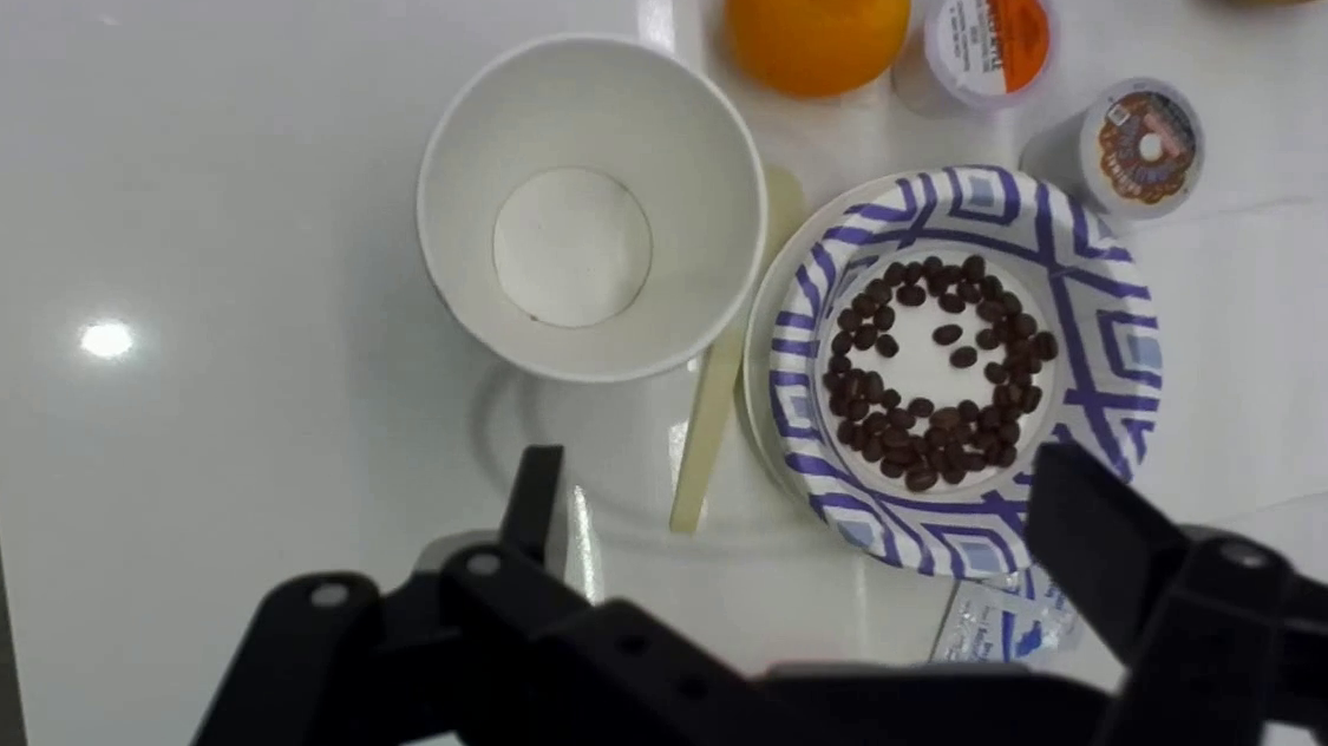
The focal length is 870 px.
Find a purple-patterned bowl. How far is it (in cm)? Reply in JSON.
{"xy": [1111, 329], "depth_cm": 33.3}
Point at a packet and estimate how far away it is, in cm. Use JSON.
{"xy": [999, 623], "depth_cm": 35.9}
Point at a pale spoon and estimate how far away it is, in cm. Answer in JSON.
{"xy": [707, 442], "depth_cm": 33.9}
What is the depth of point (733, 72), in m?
0.331
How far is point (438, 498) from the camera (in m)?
0.328
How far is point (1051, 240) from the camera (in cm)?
32.6
